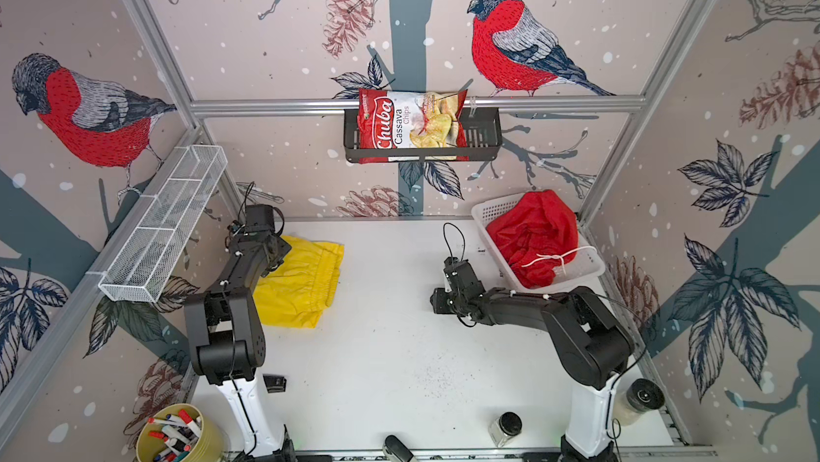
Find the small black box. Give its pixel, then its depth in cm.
(277, 383), 84.3 cm
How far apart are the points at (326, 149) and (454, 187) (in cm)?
44.3
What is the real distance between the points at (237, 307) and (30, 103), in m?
0.47
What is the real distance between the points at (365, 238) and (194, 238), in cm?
54.4
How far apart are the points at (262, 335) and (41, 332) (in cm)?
34.9
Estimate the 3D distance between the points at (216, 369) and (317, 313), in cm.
46.7
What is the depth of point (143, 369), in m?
0.80
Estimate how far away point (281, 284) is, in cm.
100.6
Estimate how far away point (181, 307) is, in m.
0.94
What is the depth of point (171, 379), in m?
0.88
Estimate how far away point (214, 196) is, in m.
1.13
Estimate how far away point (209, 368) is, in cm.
52.4
